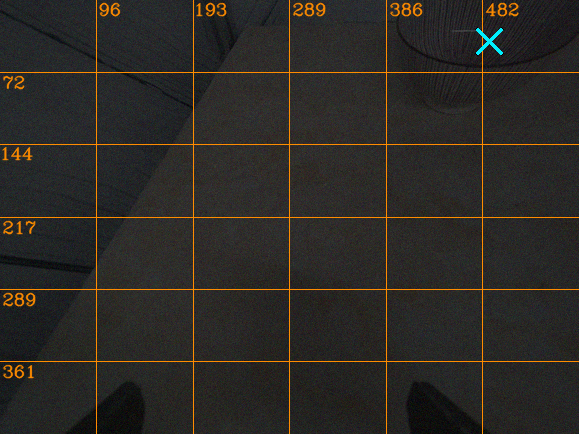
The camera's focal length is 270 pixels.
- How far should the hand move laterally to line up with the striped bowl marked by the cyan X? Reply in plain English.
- Laterally, the striped bowl marked by the cyan X lies away from the gripper tips by 7.3 inches to the right.
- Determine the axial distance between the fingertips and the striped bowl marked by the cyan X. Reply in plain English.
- In the pointing direction, the distance still to close between the jaws and the striped bowl marked by the cyan X is 8.1 inches.
